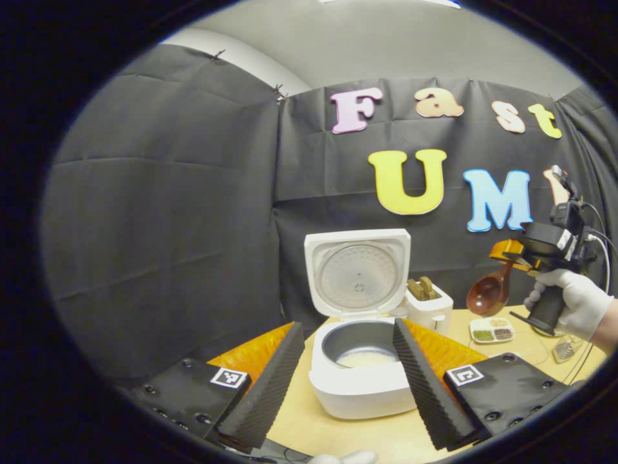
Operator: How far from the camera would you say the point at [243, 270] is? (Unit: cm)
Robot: Approximately 93.4 cm.
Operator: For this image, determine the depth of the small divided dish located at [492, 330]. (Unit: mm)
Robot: Roughly 413 mm.
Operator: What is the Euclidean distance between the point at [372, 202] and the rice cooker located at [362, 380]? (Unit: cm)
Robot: ~83.7 cm
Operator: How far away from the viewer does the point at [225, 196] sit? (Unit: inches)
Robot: Roughly 34.6 in.
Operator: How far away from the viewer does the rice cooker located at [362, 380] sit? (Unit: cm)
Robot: The rice cooker located at [362, 380] sits about 26.6 cm away.
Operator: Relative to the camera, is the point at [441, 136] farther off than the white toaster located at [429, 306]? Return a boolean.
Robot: True
